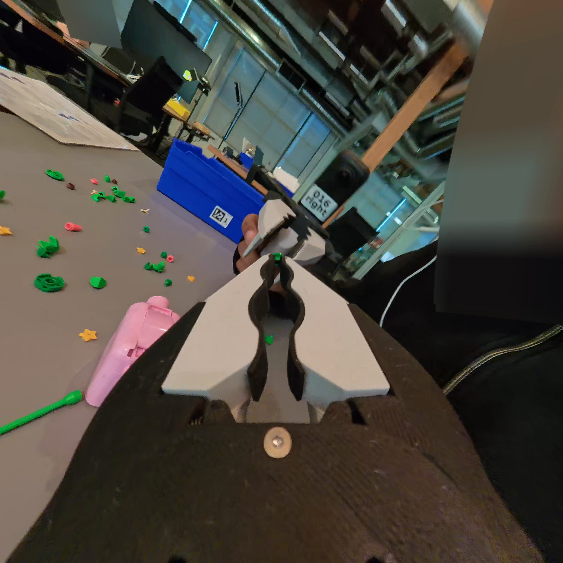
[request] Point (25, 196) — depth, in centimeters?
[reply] 23.2 cm
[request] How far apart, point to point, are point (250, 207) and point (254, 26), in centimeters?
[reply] 653.3 cm
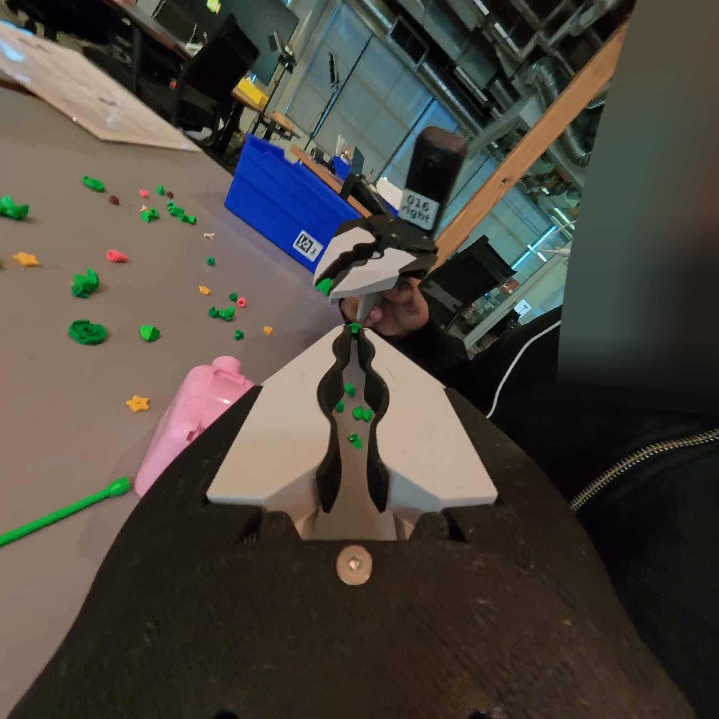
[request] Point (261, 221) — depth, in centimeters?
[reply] 46.4 cm
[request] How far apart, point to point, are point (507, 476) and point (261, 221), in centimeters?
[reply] 49.7 cm
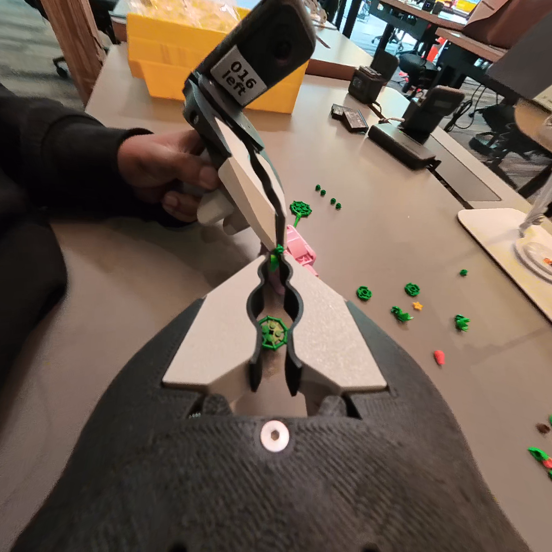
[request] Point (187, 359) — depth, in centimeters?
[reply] 7.1 cm
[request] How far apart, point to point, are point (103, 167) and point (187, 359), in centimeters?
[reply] 21.6 cm
